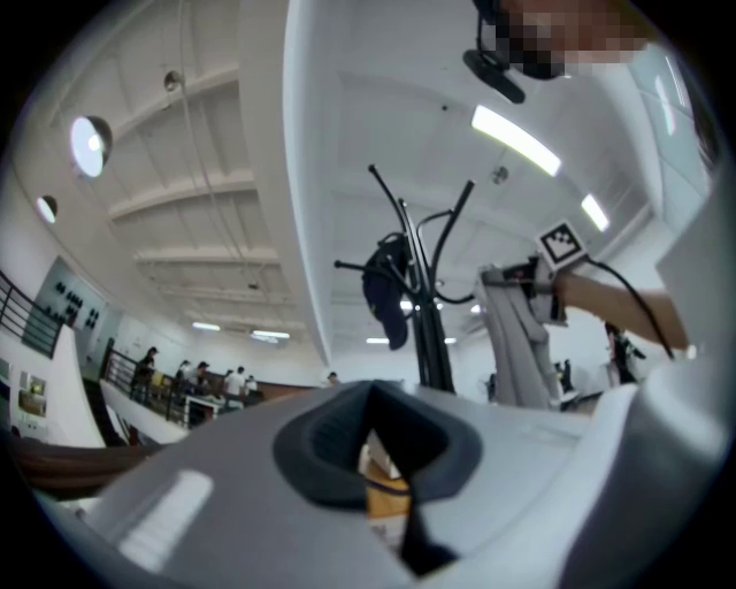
1. If you measured from the camera, how much farther would the spot at pixel [231, 246] be than the spot at pixel [400, 238]? Answer in a sentence.
The front-to-back separation from the spot at pixel [400, 238] back to the spot at pixel [231, 246] is 2.49 m.
2. Where along the depth axis is the spot at pixel [262, 311], counting from the camera? Answer in a sentence.
Seen from the camera, the spot at pixel [262, 311] lies at a depth of 4.66 m.
3. Compute the depth of the spot at pixel [397, 190] in camera coordinates. Answer in a sentence.
The image puts the spot at pixel [397, 190] at a depth of 2.33 m.
4. Report the depth value at the spot at pixel [400, 176]. Use a full sentence.
The distance between the camera and the spot at pixel [400, 176] comes out to 2.15 m.
5. The spot at pixel [446, 150] or the spot at pixel [224, 192], which one's closer? Answer in a sentence.
The nearer to the camera, of the spot at pixel [224, 192] and the spot at pixel [446, 150], is the spot at pixel [446, 150].
6. How far is the spot at pixel [262, 311] from the spot at pixel [400, 238]? Answer in a sentence.
The distance separating the spot at pixel [262, 311] and the spot at pixel [400, 238] is roughly 5.37 m.
